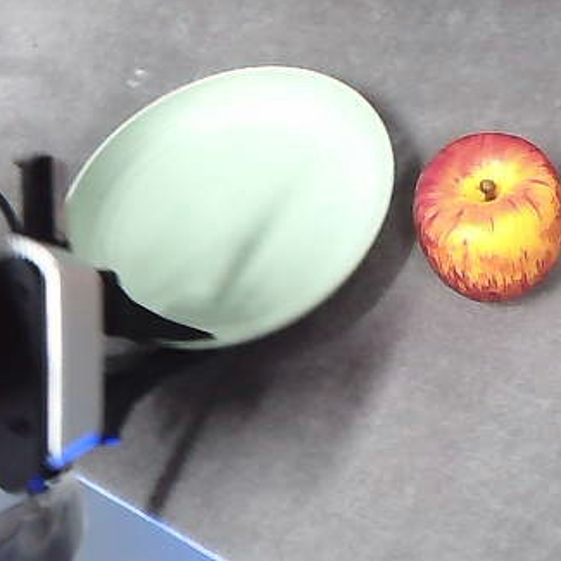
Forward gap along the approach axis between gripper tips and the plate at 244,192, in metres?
0.359 metres
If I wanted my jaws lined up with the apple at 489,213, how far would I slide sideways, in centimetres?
5.9 centimetres right
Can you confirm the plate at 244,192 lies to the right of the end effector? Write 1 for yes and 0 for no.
0
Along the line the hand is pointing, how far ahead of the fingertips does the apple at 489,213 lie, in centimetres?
22.3 centimetres
